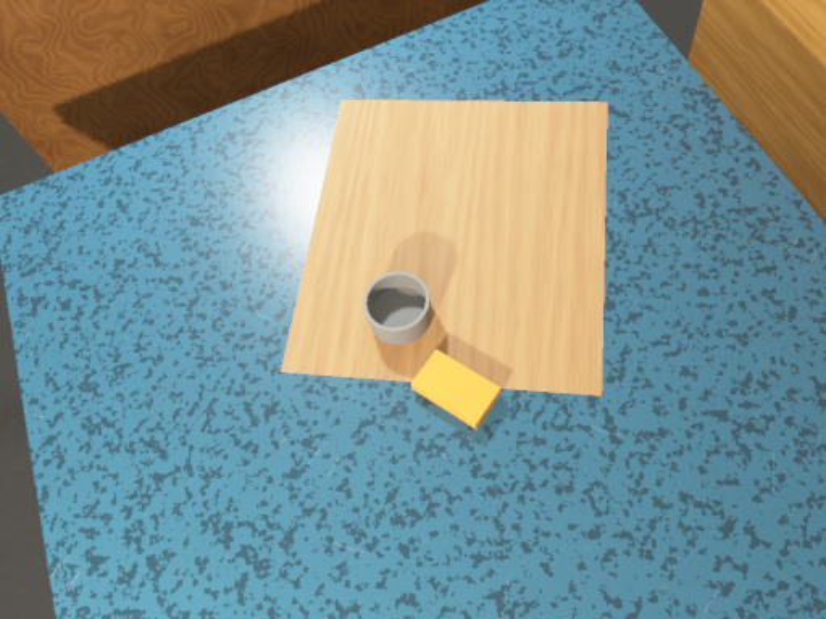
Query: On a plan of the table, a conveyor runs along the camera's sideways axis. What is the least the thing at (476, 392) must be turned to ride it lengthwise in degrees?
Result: 36
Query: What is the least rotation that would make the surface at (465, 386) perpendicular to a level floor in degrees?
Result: 90
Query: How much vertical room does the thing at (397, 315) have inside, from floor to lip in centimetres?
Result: 2.0
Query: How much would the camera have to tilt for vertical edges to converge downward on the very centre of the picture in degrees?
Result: 28
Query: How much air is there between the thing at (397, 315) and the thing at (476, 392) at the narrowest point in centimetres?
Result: 2.1
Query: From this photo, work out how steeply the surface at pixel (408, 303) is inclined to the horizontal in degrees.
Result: 0
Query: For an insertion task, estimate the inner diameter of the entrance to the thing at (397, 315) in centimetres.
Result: 4.8
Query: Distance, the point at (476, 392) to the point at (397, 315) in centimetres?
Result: 9.6
